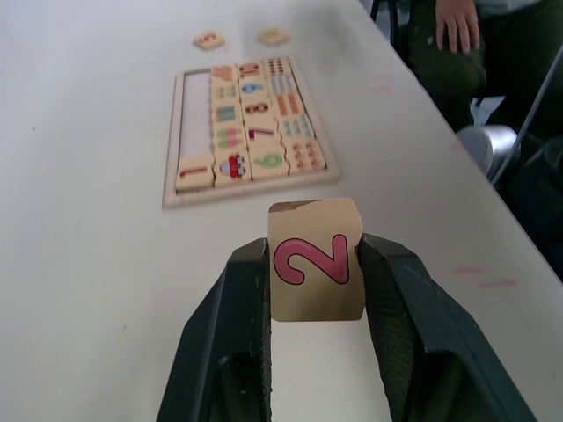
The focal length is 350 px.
Tell me if the point at [379, 112] is beyond 0.8 metres from the camera. Write 1 for yes and 0 for no.

0

Tell me which of the point at [332, 155] and the point at [210, 42] sits nearer to the lens.

Pretty sure it's the point at [332, 155].

Estimate depth: the point at [301, 43]. (Unit: m)

Roughly 0.409 metres from the viewpoint.

In this picture, how far from the camera is the point at [523, 233] in m?

Roughly 0.219 metres from the viewpoint.

What is the distance between the point at [262, 103] and the point at [379, 112], measured point to point in m?

Just about 0.111 metres.

